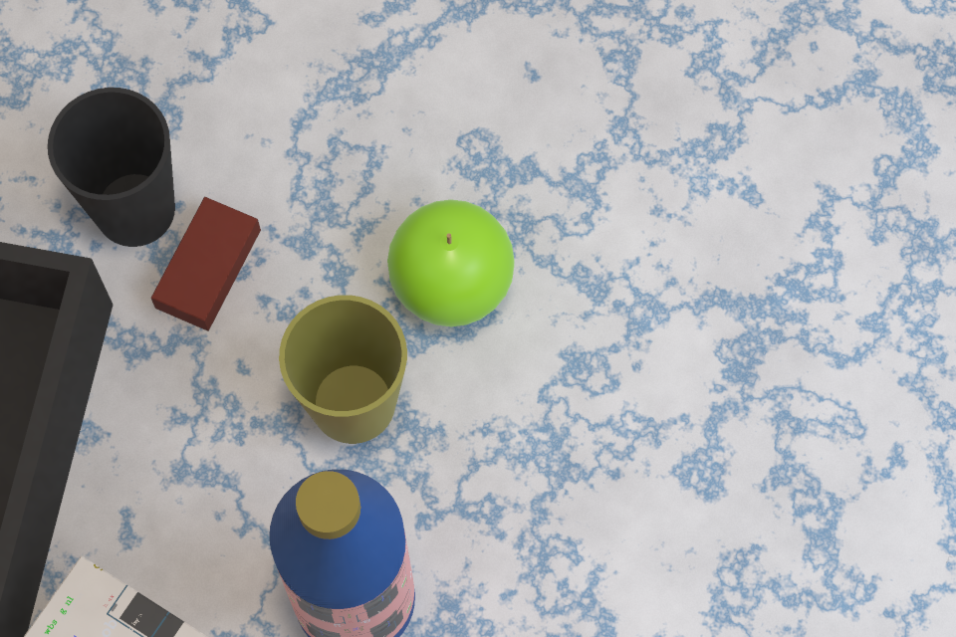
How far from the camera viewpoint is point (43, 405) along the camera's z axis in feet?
4.23

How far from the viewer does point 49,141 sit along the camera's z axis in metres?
1.32

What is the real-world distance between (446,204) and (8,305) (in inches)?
10.32

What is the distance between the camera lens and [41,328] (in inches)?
54.31

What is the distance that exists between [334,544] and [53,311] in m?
0.31

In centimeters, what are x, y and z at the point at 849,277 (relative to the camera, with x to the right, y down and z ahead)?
(21.4, -2.4, 138.6)

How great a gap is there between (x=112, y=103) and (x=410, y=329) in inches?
8.35

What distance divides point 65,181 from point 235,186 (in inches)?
5.17

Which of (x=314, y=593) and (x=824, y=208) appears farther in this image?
(x=824, y=208)

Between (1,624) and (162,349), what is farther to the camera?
(162,349)

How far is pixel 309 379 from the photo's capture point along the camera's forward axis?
4.405 ft

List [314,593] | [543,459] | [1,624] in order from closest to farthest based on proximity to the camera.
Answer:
1. [314,593]
2. [1,624]
3. [543,459]

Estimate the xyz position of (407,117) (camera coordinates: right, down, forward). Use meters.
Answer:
(-0.042, -0.119, 1.423)

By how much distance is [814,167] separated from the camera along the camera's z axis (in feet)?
4.62

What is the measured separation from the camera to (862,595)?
1324mm

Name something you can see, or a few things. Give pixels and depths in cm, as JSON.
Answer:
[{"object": "block", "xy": [206, 264], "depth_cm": 137.4}]

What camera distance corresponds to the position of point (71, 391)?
4.346ft

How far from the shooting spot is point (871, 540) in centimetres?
133.4
